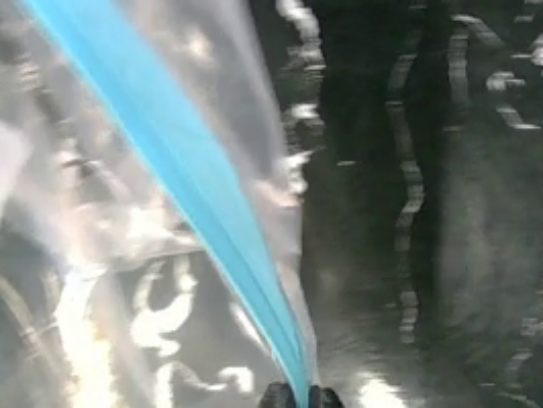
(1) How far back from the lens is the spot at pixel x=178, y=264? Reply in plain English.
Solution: From the lens, the spot at pixel x=178, y=264 is about 30.8 cm away.
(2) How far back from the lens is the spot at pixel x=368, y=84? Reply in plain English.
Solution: From the lens, the spot at pixel x=368, y=84 is about 29.5 cm away.
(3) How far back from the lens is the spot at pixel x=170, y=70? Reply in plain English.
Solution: From the lens, the spot at pixel x=170, y=70 is about 30.3 cm away.
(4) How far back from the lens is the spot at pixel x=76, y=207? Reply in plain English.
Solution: From the lens, the spot at pixel x=76, y=207 is about 30.9 cm away.
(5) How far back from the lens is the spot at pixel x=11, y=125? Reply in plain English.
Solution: From the lens, the spot at pixel x=11, y=125 is about 31.0 cm away.
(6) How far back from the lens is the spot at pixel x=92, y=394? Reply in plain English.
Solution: From the lens, the spot at pixel x=92, y=394 is about 31.6 cm away.
